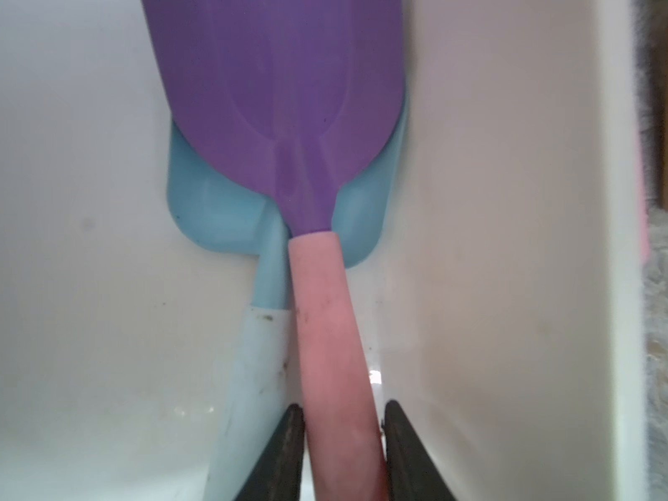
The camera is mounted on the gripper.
Looking at the point at x=404, y=145 and the point at x=375, y=416, the one further back is the point at x=404, y=145.
The pale blue plastic shovel seen at x=211, y=208 and the point at x=119, y=104 sit about 0.043 meters from each other.
The Euclidean distance from the point at x=30, y=365 to the point at x=281, y=214 measures 0.095 meters.
Measured point to point, the point at x=292, y=423 and the point at x=375, y=416 are 0.025 meters apart.
The direct distance between the point at x=404, y=145 and the point at x=21, y=36 works out to 0.124 meters.
